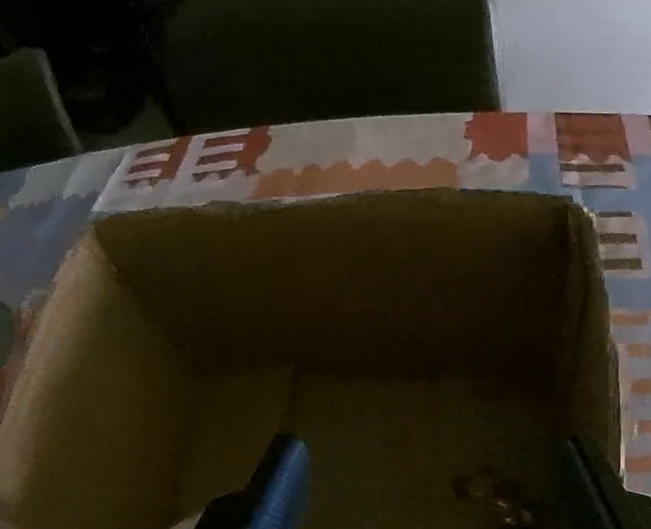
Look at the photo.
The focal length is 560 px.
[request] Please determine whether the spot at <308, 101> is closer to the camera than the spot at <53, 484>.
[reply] No.
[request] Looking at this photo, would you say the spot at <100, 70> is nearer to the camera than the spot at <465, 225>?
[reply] No.
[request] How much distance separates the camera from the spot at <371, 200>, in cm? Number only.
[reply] 22.1
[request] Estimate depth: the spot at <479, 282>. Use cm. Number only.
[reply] 23.8
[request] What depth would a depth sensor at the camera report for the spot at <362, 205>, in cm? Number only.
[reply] 22.2
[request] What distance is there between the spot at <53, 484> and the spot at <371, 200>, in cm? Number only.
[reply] 19.1
